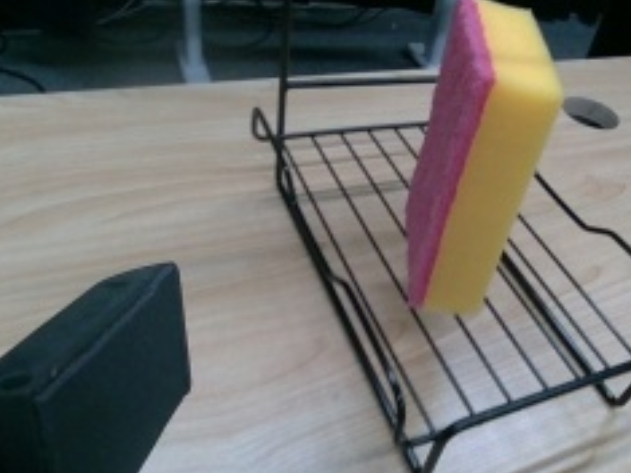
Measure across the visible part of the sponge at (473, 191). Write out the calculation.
Physical size ~ 11.9 cm
Opposite edges: (443, 309), (521, 10)
Size in the image = sqrt((521 - 443)**2 + (309 - 10)**2) = 309 px
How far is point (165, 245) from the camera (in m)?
0.30
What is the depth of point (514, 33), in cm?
20.1
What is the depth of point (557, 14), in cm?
216.1
